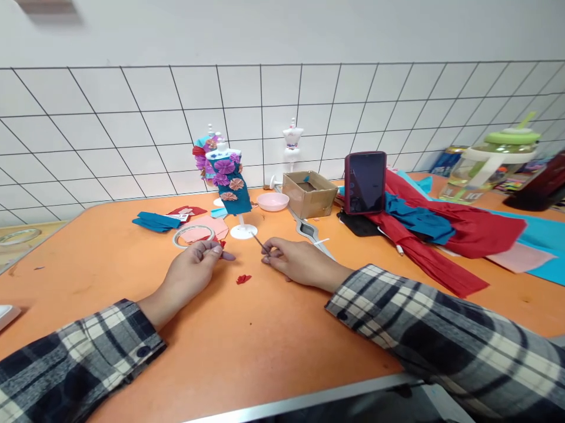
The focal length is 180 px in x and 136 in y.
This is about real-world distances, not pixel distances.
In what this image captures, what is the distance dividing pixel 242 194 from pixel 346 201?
9.07 inches

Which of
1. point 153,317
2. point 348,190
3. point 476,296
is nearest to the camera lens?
point 153,317

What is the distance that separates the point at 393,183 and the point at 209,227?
478 mm

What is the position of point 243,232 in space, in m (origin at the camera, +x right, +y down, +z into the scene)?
(-0.090, 0.064, 0.408)

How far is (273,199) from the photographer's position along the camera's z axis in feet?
1.69

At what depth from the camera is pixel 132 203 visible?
52.3 cm

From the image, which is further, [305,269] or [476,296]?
[476,296]

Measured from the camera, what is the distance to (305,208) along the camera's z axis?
0.44 metres

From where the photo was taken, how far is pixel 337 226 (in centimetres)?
45.5

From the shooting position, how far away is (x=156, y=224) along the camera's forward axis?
15.53 inches

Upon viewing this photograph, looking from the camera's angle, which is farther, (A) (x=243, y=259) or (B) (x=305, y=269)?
(A) (x=243, y=259)

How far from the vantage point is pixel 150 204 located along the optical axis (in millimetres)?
521

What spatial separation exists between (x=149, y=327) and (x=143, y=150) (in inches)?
21.22

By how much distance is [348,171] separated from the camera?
40.7 cm

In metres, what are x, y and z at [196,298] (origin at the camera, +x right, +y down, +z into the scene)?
(-0.133, 0.179, 0.266)

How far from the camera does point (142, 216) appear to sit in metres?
0.39

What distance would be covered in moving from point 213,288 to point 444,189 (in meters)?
0.66

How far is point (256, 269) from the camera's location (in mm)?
321

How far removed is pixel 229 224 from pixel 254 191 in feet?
0.74

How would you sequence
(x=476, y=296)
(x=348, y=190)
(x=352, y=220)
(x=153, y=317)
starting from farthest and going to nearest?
(x=352, y=220) → (x=348, y=190) → (x=476, y=296) → (x=153, y=317)

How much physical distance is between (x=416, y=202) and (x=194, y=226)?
1.687 ft

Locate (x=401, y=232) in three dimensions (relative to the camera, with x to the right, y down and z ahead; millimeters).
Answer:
(215, 53, 371)

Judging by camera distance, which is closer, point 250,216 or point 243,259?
point 243,259
